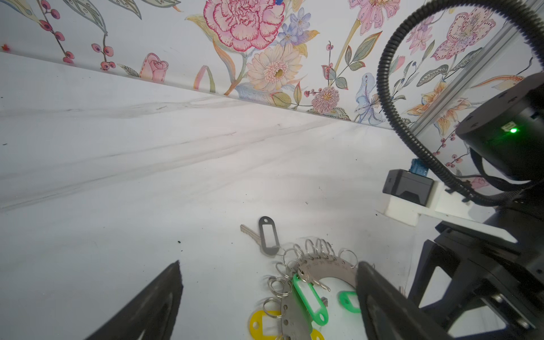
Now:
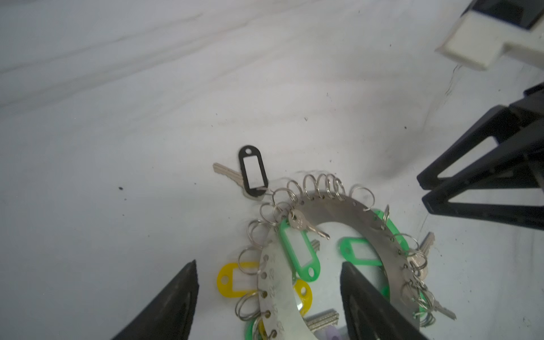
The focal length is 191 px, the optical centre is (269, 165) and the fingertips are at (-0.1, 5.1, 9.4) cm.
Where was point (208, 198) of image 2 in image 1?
[237, 253]
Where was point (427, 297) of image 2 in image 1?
out of view
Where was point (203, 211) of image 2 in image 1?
[234, 264]
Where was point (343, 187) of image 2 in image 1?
[333, 249]
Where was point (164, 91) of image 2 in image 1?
[211, 177]
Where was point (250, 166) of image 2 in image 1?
[266, 231]
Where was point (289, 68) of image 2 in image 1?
[292, 169]
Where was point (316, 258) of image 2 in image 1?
[323, 306]
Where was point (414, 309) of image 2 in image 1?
out of view
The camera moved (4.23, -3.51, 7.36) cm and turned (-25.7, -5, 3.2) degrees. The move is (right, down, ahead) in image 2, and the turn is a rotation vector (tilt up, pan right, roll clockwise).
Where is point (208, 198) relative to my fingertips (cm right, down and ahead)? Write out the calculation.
Same point in image 1: (237, 253)
Lens distortion: small
With the camera's turn undone = (237, 253) rotated by (25.7, 5, -3.2) degrees = (259, 162)
Parallax in x = 259 - 208 = 51 px
Pixels from centre = 259 - 269 = -10 px
Depth = (focal length * move right - pixels from centre * move ahead) / parallax = (191 * 4.23 - (-10) * 7.36) / 51 = (807.93 - (-73.6)) / 51 = 881.53 / 51 = 17.3 cm
Right of the camera ≈ -5.5 cm
Down from the camera ≈ 2.8 cm
From the fingertips = (right, down, depth) - fingertips = (-5.5, 2.8, 17.3) - (-0.1, 5.1, 9.4) = (-5.4, -2.3, 7.9) cm
Between the fingers? no
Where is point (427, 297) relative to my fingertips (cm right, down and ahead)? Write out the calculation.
Same point in image 1: out of view, so can't triangulate
Depth by eye ≈ 17.0 cm
Right of the camera ≈ 14.1 cm
Down from the camera ≈ 11.1 cm
From the fingertips = (right, down, depth) - fingertips = (14.1, 11.1, 17.0) - (-0.1, 5.1, 9.4) = (14.2, 6.0, 7.6) cm
Between the fingers? no
